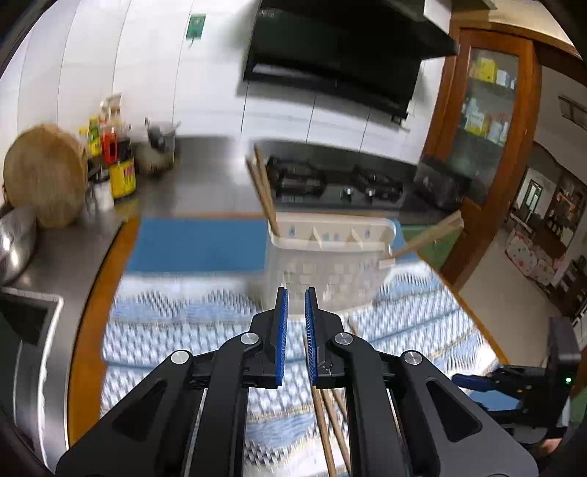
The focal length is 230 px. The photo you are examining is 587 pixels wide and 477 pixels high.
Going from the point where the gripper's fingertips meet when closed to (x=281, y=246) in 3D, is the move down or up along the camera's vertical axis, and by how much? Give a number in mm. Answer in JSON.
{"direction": "up", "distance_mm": 25}

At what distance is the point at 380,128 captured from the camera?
1.119 meters

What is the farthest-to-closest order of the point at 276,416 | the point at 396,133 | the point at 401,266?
the point at 396,133, the point at 401,266, the point at 276,416

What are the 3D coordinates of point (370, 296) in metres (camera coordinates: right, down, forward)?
(0.123, 0.098, 0.352)

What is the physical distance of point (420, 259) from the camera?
0.530 metres

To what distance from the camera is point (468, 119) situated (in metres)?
0.946

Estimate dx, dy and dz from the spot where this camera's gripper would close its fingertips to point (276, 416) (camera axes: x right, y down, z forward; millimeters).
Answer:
(-22, 176, 73)

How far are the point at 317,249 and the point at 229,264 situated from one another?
21.2 cm

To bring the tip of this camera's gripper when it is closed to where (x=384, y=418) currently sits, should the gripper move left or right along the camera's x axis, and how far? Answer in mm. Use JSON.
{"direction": "right", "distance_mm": 22}

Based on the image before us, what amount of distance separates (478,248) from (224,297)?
135.5 cm

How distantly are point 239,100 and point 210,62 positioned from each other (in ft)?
0.767

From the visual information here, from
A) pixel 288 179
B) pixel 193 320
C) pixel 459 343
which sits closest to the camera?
pixel 193 320

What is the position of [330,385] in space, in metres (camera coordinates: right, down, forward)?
(0.011, 0.049, 0.063)

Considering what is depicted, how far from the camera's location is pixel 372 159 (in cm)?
119.2

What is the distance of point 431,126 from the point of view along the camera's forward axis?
117.3 cm

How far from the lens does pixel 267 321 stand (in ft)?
0.301

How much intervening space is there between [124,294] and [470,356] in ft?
2.063

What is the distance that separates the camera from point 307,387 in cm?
24.2

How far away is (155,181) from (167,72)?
507 mm

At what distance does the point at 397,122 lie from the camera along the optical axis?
3.642 ft

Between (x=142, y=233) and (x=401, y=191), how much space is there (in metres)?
1.061

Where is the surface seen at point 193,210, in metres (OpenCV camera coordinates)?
(-0.281, -0.075, 0.574)

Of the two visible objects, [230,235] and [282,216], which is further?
[230,235]

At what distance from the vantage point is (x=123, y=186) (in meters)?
0.530

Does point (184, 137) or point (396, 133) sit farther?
point (396, 133)

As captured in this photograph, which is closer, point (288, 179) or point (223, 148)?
point (288, 179)

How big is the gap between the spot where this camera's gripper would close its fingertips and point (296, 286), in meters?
0.162
